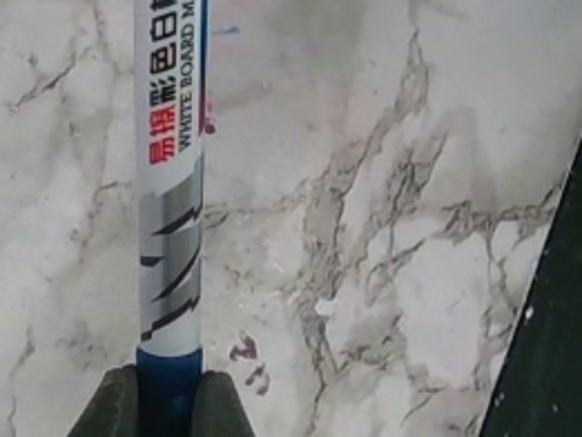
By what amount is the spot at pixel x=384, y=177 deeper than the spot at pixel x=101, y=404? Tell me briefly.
The spot at pixel x=384, y=177 sits 8.0 inches further back.
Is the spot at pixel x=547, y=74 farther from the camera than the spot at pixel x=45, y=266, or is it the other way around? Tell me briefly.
The spot at pixel x=547, y=74 is more distant.
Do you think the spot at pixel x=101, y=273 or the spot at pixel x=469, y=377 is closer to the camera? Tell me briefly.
Going with the spot at pixel x=101, y=273.
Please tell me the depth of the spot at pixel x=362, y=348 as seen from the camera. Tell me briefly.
About 12.1 inches from the camera.
